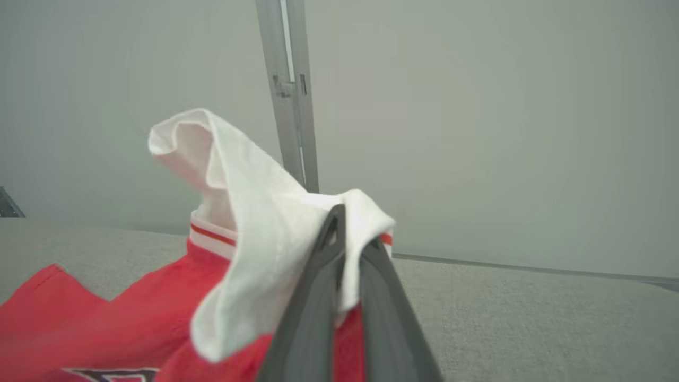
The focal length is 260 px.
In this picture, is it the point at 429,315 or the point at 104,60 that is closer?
the point at 429,315

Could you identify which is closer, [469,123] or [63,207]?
[469,123]

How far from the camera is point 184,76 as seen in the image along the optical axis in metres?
0.501

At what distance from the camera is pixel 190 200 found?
0.661 metres

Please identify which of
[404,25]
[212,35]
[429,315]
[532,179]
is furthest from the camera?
[532,179]

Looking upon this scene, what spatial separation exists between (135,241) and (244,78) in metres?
0.327

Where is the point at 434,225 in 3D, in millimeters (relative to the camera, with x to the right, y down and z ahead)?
(220, 82, 600)

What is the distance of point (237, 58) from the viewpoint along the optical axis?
1.545 ft

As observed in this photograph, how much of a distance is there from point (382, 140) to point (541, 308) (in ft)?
1.189

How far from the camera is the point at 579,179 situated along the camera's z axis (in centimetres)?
49.3

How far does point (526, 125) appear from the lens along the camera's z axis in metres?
0.458

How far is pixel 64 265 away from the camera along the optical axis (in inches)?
11.79

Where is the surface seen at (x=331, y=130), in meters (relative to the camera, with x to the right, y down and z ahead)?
(-0.014, -0.118, 0.523)

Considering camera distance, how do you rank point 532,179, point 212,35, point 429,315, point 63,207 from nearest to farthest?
1. point 429,315
2. point 212,35
3. point 532,179
4. point 63,207

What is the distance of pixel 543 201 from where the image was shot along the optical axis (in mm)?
526

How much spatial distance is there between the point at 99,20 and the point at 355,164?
0.567m

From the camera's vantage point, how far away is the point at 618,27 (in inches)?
14.41

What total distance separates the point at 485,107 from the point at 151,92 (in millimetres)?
651

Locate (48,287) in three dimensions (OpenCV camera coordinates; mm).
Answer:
(-315, 106, 265)

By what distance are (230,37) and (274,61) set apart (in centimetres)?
8.6

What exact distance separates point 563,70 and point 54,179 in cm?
122.0

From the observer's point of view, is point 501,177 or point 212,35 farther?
point 501,177

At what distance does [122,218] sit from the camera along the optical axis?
2.422ft
